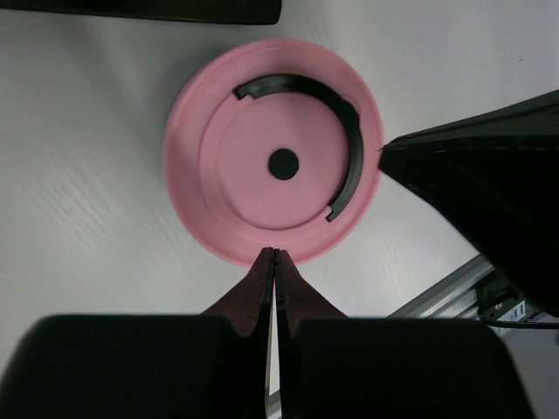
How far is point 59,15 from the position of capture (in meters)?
0.183

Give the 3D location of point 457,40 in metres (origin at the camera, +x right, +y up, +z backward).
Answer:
(0.147, 0.143, -0.280)

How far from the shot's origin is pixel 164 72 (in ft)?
0.692

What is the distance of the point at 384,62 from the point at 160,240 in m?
0.218

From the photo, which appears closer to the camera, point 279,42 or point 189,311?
point 279,42

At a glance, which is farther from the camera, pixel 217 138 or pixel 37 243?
pixel 37 243

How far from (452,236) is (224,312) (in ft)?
1.117

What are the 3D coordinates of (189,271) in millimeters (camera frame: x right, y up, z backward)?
(-71, -45, -262)

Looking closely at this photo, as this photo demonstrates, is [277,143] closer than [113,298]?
Yes

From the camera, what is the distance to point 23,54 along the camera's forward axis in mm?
184

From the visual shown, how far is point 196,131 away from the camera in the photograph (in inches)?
6.27

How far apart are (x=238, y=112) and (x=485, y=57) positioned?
256 mm

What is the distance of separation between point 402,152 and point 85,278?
223 mm

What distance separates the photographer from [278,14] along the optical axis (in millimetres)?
201

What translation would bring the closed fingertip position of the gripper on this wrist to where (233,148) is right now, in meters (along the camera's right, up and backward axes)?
(-0.022, 0.051, -0.021)

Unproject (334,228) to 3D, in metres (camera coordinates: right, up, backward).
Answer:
(0.033, -0.009, -0.206)

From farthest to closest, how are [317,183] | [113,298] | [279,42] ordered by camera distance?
1. [113,298]
2. [317,183]
3. [279,42]

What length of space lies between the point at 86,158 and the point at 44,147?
0.022 metres

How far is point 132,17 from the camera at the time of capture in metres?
0.185

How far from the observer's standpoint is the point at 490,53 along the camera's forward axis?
0.297 m

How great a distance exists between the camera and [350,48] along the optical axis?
9.82 inches

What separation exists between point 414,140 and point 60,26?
0.643 ft

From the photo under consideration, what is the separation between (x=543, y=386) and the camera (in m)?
0.493

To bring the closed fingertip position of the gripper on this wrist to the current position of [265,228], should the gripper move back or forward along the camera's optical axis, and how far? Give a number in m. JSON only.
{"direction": "forward", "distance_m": 0.041}

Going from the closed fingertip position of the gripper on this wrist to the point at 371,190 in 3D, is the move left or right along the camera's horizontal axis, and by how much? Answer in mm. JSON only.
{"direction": "right", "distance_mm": 57}

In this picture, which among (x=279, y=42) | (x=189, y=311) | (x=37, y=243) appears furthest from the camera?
(x=189, y=311)

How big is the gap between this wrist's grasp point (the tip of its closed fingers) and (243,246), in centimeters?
4.2
